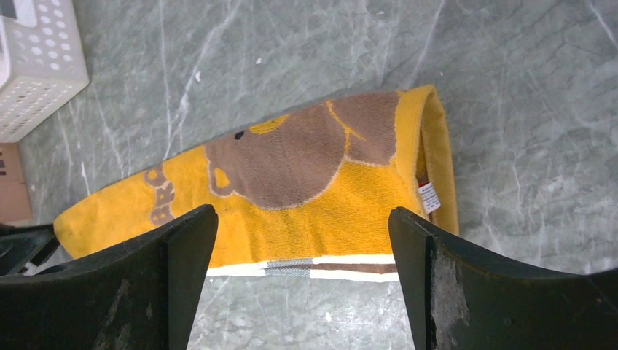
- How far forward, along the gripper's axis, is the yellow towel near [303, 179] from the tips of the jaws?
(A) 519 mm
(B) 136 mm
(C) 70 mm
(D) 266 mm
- C
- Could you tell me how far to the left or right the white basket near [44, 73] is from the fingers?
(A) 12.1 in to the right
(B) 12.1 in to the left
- B
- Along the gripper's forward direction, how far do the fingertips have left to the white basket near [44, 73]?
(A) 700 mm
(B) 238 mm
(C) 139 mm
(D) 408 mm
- B
